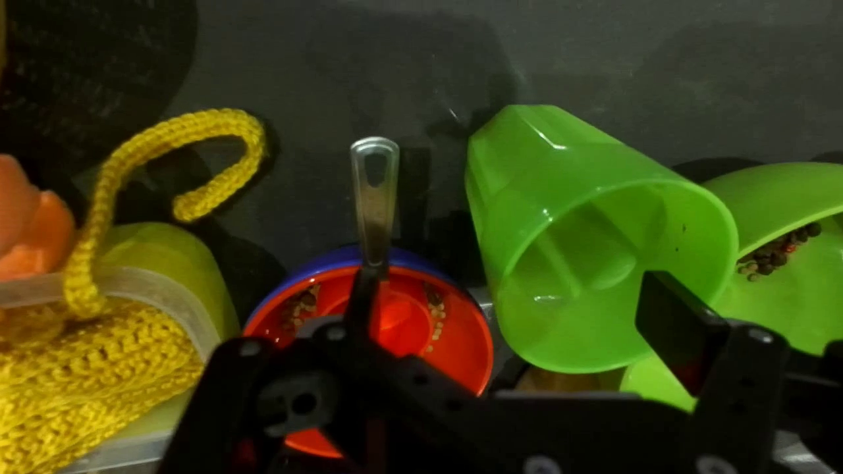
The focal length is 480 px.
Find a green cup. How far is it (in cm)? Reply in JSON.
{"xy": [589, 216], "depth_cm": 24.3}
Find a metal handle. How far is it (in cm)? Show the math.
Pixel: (373, 149)
Opposite edges: (355, 207), (394, 207)
Span in pixels = 394 - 355 = 39 px
Real span ≈ 1.7 cm
Depth = focal length · real span / span in pixels = 480 · 1.7 / 39 = 20.9 cm
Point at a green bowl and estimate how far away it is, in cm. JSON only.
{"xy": [782, 196], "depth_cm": 20.1}
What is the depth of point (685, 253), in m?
0.187
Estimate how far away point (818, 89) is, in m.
0.264
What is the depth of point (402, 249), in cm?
26.8
